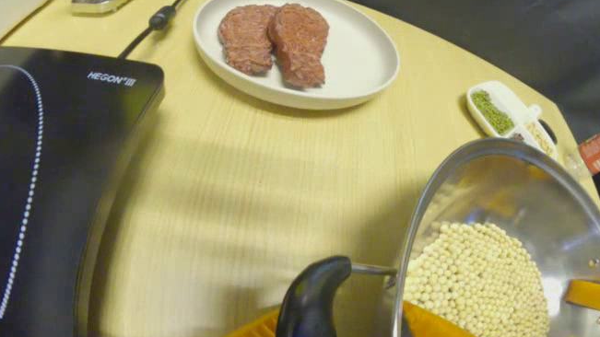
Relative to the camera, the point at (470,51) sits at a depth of 18.7 inches.
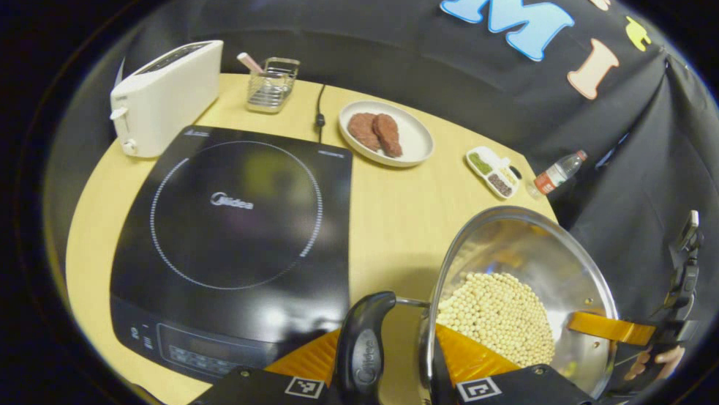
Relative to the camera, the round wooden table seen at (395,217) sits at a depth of 15.2 inches.
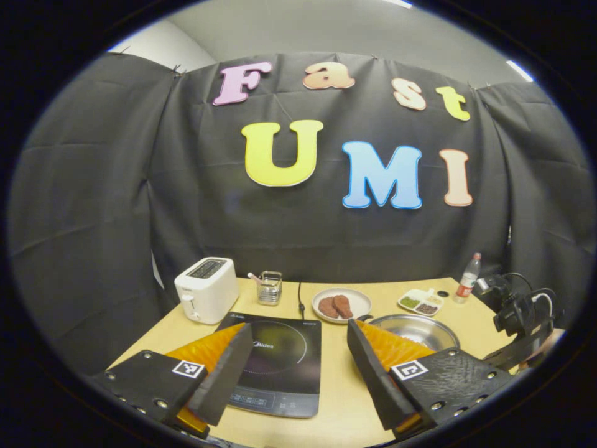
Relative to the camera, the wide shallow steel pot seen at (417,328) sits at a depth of 17.7 inches.
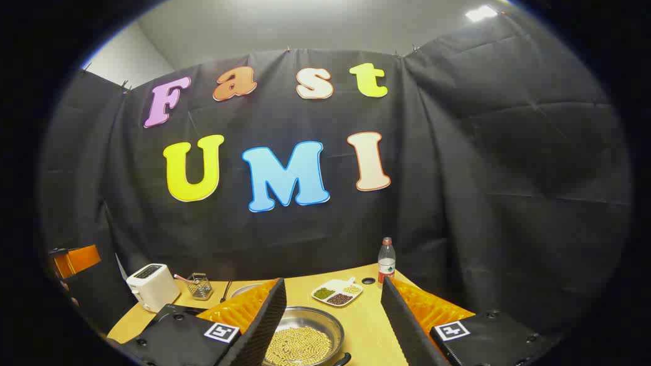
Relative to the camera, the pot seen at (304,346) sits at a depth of 13.5 inches.
